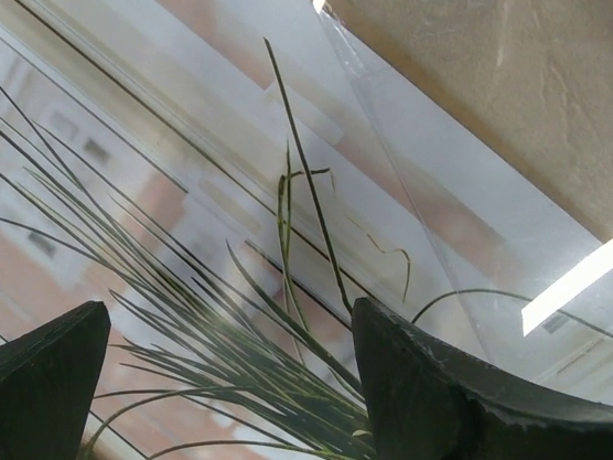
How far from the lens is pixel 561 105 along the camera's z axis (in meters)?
0.14

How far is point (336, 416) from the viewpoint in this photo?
16.9 centimetres

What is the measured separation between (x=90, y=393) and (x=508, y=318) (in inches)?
4.98

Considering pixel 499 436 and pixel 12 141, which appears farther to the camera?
pixel 12 141

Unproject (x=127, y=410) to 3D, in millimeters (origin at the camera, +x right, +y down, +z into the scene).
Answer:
(-70, 71, 178)

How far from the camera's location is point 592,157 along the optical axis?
143mm

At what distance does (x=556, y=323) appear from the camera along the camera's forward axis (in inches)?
6.02

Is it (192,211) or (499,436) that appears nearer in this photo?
(499,436)

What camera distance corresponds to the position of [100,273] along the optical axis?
6.48 inches

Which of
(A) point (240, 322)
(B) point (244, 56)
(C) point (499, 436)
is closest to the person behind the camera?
(C) point (499, 436)

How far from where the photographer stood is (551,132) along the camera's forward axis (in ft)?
0.47

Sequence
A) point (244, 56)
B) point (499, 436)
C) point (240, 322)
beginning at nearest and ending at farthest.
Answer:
point (499, 436) < point (244, 56) < point (240, 322)

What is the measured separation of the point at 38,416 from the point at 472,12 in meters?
0.15

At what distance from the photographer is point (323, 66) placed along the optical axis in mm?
141

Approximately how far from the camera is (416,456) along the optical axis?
0.10 metres

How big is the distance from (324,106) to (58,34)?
8.9 centimetres

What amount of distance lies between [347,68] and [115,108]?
2.97 inches

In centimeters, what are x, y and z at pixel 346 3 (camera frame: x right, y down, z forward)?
(1.1, -6.5, 13.8)

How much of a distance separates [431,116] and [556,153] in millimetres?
37

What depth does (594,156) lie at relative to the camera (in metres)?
0.14

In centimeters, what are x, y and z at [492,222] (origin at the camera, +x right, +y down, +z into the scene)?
(5.4, -0.2, 14.6)

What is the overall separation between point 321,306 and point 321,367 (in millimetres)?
23
